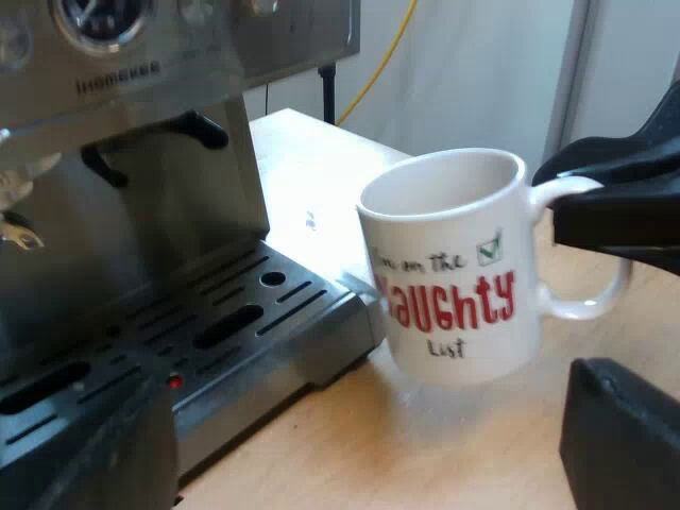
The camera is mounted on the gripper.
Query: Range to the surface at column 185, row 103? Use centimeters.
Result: about 30.1 cm
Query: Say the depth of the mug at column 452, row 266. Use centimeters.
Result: about 27.7 cm
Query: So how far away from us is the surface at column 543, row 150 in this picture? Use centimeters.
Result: about 132.9 cm
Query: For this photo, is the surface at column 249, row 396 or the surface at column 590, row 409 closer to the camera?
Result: the surface at column 590, row 409
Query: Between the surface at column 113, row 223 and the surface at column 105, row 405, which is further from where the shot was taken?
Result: the surface at column 113, row 223
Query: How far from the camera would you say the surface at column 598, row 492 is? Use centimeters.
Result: about 10.7 cm
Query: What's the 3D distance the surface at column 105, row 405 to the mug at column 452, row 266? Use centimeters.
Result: about 19.5 cm
